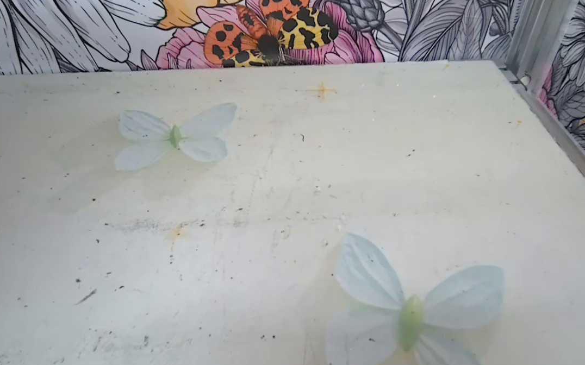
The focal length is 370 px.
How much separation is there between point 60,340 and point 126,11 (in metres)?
0.322

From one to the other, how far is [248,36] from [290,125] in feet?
0.499

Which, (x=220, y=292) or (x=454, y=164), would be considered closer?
(x=220, y=292)

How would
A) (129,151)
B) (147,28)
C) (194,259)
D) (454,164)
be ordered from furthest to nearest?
1. (147,28)
2. (129,151)
3. (454,164)
4. (194,259)

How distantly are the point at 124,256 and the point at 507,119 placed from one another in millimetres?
330

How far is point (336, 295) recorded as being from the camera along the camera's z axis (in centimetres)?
21.3

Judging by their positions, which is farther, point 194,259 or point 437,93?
point 437,93

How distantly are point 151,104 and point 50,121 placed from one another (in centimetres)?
8.5

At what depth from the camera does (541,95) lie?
1.373 feet

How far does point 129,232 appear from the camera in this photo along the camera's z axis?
10.25 inches

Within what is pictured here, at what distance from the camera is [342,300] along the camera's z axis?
0.689 feet

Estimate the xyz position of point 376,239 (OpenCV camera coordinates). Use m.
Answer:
(0.057, 0.036, 0.238)

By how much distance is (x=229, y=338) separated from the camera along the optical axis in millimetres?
201

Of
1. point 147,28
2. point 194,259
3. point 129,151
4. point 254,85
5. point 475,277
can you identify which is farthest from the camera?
point 147,28

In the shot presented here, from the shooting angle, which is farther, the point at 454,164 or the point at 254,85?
the point at 254,85

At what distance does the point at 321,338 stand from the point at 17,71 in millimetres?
461

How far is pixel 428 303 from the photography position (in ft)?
0.667

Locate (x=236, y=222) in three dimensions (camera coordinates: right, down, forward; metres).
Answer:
(-0.037, 0.027, 0.258)

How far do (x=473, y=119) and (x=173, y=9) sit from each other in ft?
1.073

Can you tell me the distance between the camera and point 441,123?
32.2cm

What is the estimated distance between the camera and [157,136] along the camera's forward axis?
0.333 m

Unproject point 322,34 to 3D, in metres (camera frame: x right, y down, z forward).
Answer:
(0.037, -0.160, 0.425)

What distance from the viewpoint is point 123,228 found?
26.3 cm
